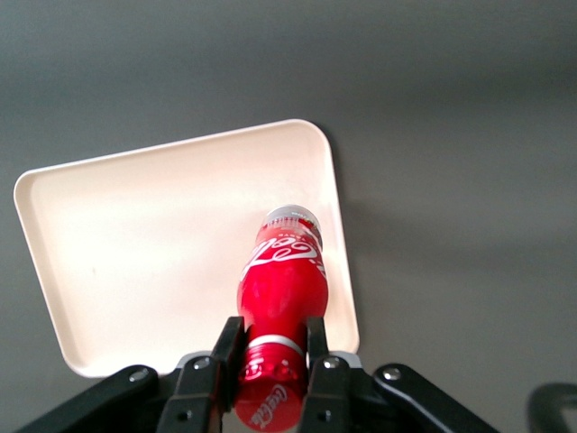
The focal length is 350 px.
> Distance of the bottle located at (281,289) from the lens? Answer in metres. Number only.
0.153
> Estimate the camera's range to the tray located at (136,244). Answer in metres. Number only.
0.391
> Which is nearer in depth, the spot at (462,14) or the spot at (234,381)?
spot at (234,381)
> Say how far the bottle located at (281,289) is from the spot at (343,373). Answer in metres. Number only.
0.056
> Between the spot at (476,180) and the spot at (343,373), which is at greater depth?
spot at (476,180)
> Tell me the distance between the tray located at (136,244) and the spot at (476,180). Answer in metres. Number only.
0.362
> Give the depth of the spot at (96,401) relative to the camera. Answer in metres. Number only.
0.093
